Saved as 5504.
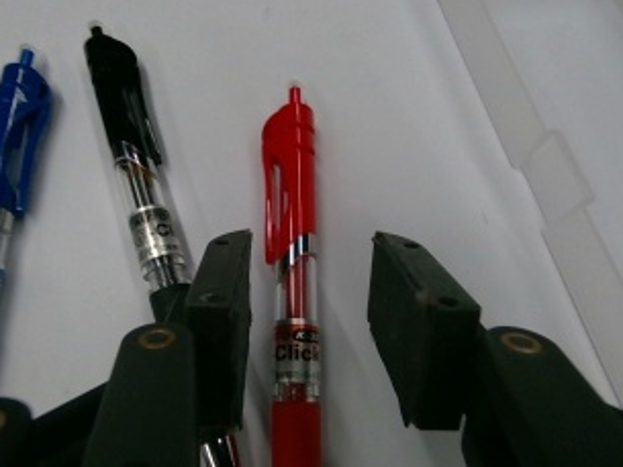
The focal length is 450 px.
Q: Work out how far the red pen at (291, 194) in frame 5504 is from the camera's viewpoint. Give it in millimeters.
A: 126
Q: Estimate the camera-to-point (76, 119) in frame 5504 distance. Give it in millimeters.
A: 137
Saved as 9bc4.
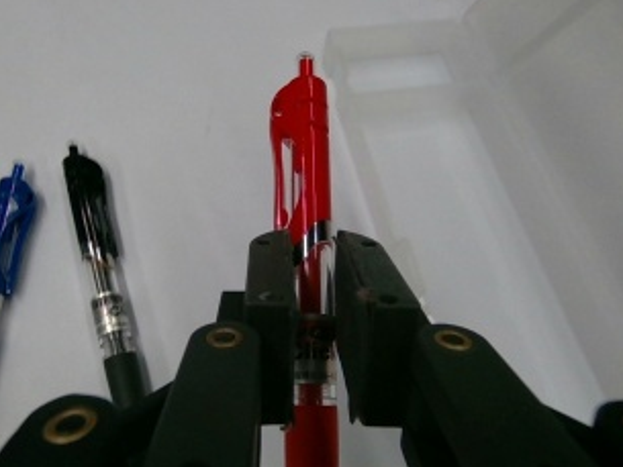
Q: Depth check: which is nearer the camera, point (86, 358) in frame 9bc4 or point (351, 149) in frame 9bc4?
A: point (86, 358) in frame 9bc4
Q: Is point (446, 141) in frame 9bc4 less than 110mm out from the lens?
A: No.
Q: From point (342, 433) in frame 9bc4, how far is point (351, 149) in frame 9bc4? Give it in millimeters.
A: 125
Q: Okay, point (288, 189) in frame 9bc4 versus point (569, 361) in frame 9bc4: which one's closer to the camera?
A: point (288, 189) in frame 9bc4
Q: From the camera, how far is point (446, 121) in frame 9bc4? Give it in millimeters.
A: 230
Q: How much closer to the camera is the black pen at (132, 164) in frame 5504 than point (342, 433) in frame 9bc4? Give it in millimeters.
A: 37
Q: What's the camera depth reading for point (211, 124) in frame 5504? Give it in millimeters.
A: 142
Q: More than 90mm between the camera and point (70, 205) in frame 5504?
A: Yes.
